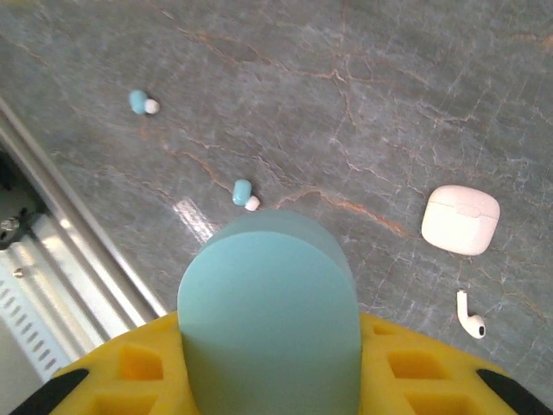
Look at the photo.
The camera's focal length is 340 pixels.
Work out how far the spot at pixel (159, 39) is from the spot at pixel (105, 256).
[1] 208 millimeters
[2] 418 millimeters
[1] 208 millimeters
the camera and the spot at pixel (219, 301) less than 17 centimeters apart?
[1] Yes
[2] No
[1] Yes
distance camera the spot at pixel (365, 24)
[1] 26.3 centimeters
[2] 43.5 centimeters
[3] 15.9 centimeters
[1] 26.3 centimeters
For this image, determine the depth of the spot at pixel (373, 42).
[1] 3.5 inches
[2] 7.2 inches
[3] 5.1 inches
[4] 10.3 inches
[4] 10.3 inches
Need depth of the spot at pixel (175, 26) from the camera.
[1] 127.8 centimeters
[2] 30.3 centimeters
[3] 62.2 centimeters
[2] 30.3 centimeters
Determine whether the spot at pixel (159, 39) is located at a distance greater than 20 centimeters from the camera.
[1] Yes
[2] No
[1] Yes
